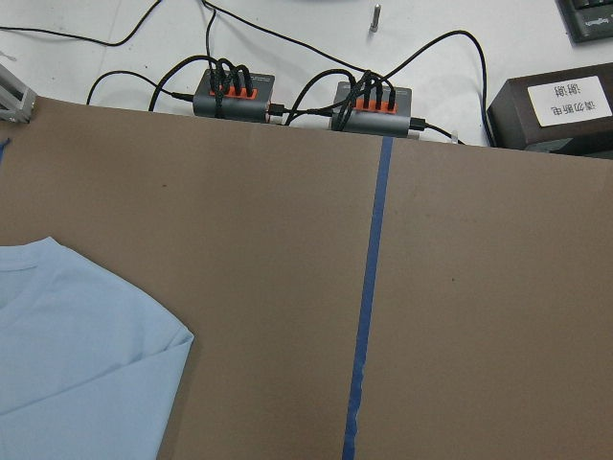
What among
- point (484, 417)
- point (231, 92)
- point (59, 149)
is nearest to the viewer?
point (484, 417)

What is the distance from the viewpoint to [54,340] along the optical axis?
416 millimetres

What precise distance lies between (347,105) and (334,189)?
11.2 centimetres

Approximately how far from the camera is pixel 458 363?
39.1 centimetres

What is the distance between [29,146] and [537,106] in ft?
1.799

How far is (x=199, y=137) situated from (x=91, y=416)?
0.282m

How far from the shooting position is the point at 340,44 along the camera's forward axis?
596mm

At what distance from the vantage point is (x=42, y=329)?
0.419 metres

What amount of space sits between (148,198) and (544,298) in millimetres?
389

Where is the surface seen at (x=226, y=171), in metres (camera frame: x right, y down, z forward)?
(-0.082, -0.058, 0.449)

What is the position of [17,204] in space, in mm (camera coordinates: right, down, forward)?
(-297, -24, 452)

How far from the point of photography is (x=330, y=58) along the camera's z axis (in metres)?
0.588

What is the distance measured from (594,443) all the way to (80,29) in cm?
77.4

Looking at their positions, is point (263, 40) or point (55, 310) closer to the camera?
point (55, 310)

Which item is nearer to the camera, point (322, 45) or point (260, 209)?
point (260, 209)

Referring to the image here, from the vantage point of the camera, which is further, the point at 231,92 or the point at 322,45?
the point at 322,45

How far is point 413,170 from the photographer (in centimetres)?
43.8

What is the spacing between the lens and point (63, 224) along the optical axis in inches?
17.48

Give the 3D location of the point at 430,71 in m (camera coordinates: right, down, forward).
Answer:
(0.161, -0.205, 0.579)

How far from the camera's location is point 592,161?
0.431 m

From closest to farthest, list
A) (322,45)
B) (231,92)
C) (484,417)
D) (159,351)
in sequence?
(484,417), (159,351), (231,92), (322,45)

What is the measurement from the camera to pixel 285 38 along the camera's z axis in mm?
603

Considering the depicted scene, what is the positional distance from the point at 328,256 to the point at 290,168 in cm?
9.8
